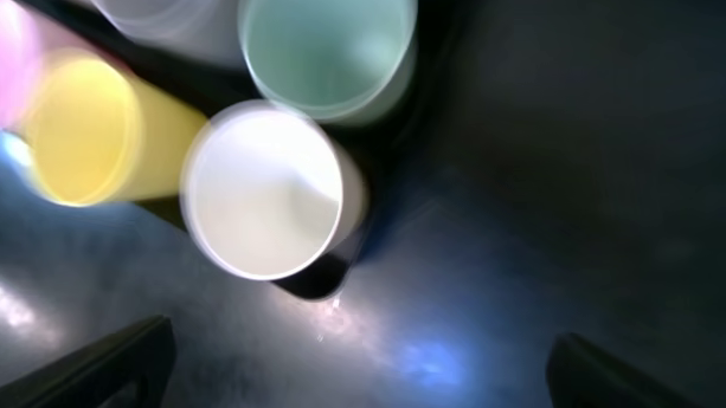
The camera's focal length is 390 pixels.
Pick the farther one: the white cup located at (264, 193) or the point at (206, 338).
The point at (206, 338) is more distant.

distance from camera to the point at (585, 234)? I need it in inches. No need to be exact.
Close to 8 inches.

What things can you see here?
Several colored cups, a black tray-like holder, a dark shiny surface and gripper fingers.

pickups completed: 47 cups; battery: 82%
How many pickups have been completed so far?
47 cups

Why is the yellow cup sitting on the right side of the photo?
It's actually on the left side.

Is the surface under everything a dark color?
Yes, the surface is dark.

